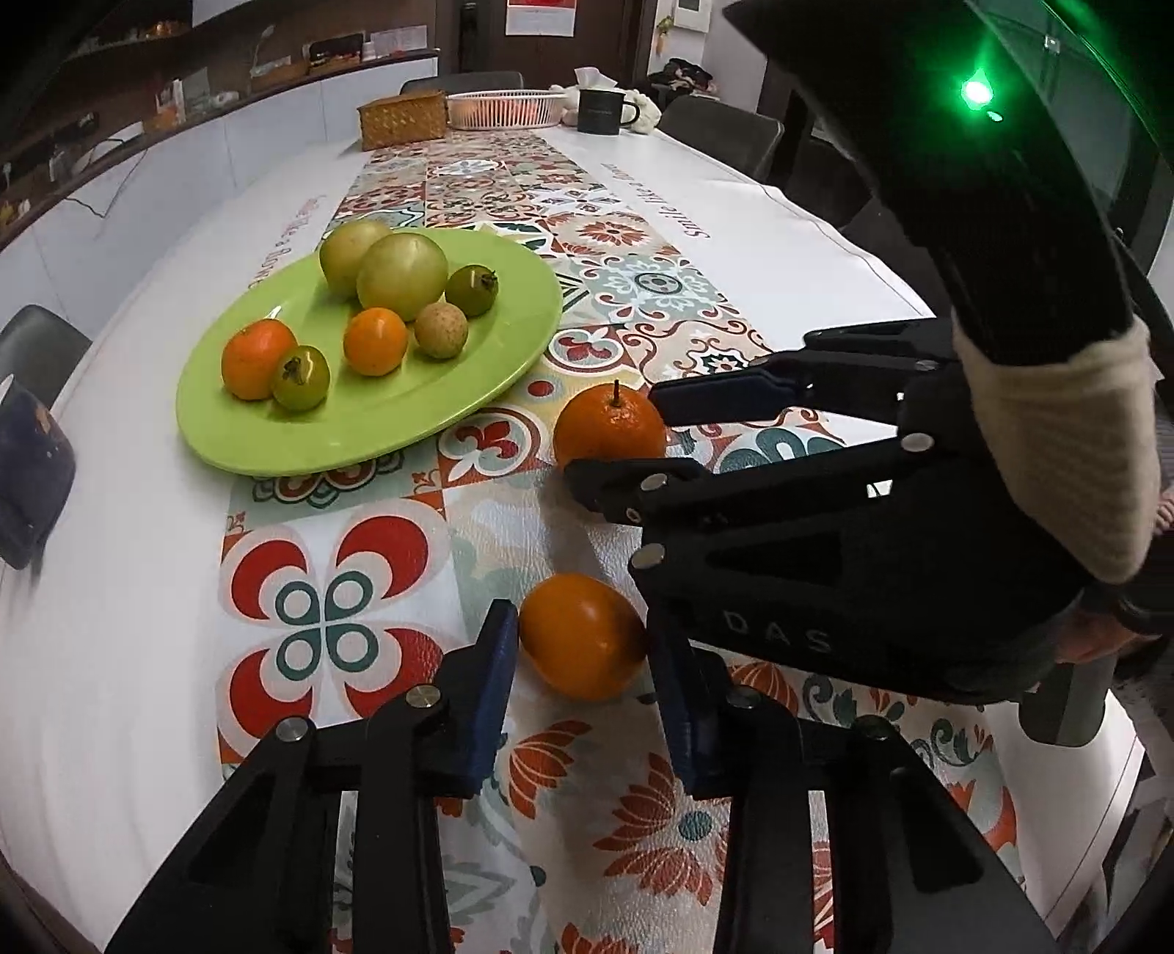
- After spinning the image half a turn, is the green plate at (382, 434) on the left-hand side?
= no
- Suppose the green plate at (382, 434) gets nudged to the left in the picture; would it end up more centred?
= no
- Does a band rising from the image's bottom edge touch the smooth orange fruit at (584, 635) before it touches the stemmed mandarin at (610, 430)?
= yes
